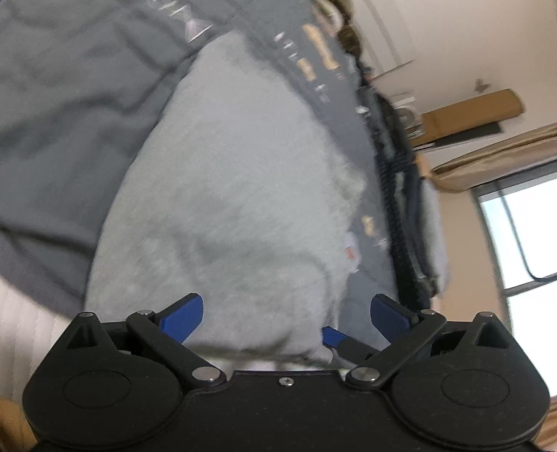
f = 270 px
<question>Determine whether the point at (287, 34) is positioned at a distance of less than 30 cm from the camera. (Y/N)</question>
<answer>N</answer>
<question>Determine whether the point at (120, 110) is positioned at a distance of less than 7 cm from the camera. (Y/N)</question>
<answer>N</answer>
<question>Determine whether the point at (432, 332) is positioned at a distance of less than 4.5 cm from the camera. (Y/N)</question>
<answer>N</answer>
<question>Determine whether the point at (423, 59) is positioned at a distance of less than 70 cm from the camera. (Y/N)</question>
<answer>N</answer>
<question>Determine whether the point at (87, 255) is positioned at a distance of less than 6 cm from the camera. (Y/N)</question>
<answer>N</answer>
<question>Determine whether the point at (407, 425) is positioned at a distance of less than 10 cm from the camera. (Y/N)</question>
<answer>Y</answer>
